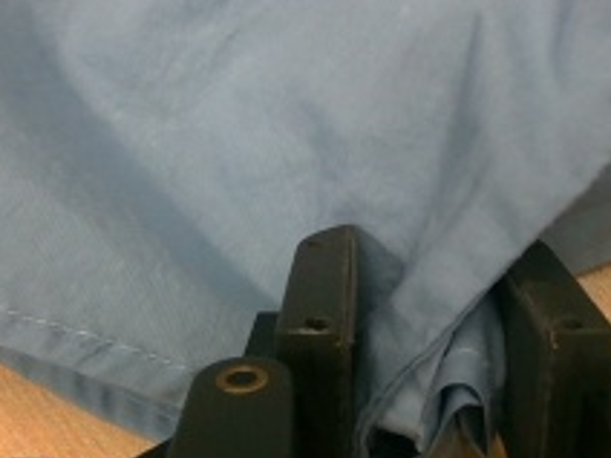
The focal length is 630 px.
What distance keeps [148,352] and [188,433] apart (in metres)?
0.037

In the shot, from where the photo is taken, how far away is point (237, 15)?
118 mm

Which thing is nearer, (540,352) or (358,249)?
(540,352)

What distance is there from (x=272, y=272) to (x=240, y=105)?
3.2cm

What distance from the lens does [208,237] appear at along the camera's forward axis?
103mm

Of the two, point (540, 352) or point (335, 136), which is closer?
point (540, 352)

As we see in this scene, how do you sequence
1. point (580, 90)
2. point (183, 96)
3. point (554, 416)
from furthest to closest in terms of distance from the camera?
point (183, 96), point (580, 90), point (554, 416)

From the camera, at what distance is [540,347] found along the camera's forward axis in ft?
0.229

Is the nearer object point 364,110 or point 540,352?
point 540,352

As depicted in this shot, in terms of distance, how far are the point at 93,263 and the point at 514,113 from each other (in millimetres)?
69

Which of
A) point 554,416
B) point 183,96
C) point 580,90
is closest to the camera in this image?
point 554,416

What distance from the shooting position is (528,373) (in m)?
0.073

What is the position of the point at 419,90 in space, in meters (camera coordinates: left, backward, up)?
(-0.019, -0.102, 0.023)

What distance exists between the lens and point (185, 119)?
0.113 m

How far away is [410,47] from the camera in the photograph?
10.6 cm

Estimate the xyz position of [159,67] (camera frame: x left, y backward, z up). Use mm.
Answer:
(26, -117, 29)

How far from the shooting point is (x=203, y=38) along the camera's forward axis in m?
0.118

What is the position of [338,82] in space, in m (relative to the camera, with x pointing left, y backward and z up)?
(-0.006, -0.109, 0.025)

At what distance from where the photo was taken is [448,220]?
0.091m

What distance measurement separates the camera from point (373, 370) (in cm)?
8.3

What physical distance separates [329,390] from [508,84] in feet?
0.180
